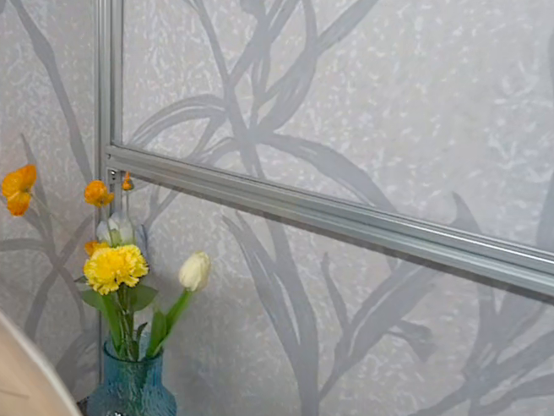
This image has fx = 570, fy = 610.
Let me know the depth of point x=9, y=35. (in cm)
=> 71.9
What's the depth of point x=508, y=195 in this frame, in cm?
=> 61.4
Along the viewing direction, how far away is point x=207, y=405, in cm?
=> 88.2
